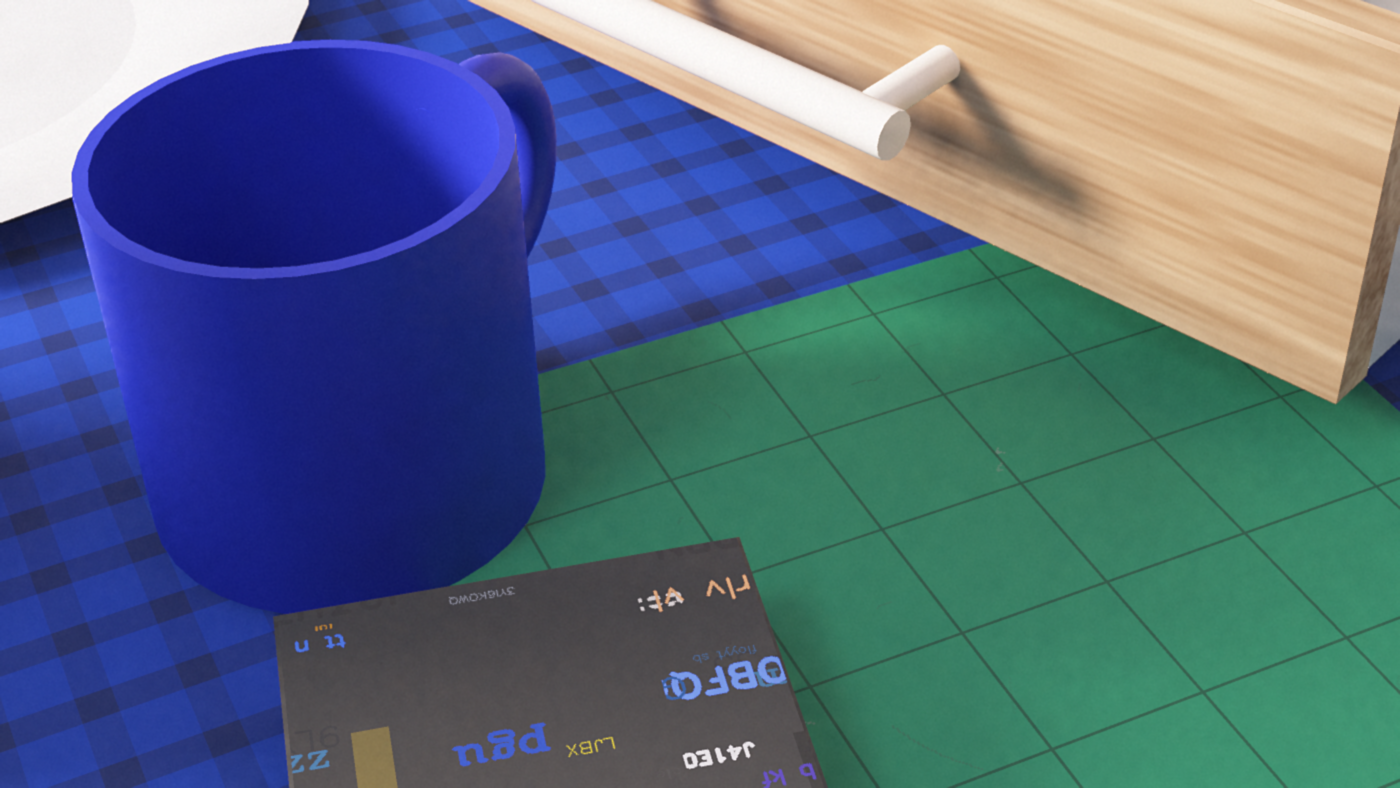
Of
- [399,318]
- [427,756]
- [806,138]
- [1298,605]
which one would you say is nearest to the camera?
[427,756]

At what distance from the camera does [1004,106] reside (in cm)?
44.7

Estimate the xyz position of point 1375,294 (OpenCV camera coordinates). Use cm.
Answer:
(13.2, -1.9, 41.4)

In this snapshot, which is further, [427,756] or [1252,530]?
[1252,530]

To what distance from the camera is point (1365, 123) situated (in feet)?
1.271

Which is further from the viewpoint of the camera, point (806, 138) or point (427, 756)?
point (806, 138)

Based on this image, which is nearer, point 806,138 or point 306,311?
point 306,311

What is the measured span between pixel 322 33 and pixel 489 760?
0.300 meters

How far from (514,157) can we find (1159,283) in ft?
0.461

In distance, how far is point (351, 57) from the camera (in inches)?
16.66

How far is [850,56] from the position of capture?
47.2cm

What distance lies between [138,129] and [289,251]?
5.0cm

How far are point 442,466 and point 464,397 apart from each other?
15 millimetres

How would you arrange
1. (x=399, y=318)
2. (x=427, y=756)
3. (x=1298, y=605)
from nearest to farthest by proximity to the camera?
(x=427, y=756) < (x=399, y=318) < (x=1298, y=605)

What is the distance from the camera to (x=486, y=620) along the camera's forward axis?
0.375m

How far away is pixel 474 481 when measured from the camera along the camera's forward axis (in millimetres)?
408

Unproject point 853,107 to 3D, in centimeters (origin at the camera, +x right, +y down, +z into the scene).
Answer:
(3.1, -5.8, 43.1)

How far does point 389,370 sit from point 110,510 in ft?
0.306

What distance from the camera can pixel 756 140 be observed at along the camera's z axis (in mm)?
544

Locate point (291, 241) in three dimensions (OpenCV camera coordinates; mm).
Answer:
(-87, -32, 449)

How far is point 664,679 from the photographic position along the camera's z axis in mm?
363

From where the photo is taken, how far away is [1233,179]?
415 mm

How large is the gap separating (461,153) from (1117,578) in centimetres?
15.5
